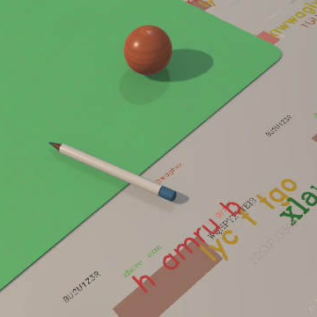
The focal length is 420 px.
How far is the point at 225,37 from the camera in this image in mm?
382

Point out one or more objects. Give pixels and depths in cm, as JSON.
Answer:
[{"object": "ball", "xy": [148, 49], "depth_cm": 32.8}, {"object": "pen", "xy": [116, 172], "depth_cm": 29.3}]

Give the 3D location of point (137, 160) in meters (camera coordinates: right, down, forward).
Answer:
(-0.015, 0.002, 0.307)

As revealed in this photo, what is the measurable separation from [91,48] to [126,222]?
0.183m

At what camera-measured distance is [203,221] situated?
27.7 cm

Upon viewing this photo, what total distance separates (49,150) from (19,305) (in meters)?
0.117

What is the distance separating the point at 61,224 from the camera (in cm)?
27.8

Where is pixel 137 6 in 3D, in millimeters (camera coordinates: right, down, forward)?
(-21, -150, 418)

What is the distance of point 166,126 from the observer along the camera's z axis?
0.325 metres

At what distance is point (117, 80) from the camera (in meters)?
0.357

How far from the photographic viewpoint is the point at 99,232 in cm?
27.5

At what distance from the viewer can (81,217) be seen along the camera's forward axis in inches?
11.06

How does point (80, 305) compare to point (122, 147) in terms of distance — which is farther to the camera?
point (122, 147)

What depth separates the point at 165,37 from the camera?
33.5cm

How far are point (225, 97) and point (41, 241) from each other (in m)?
0.177
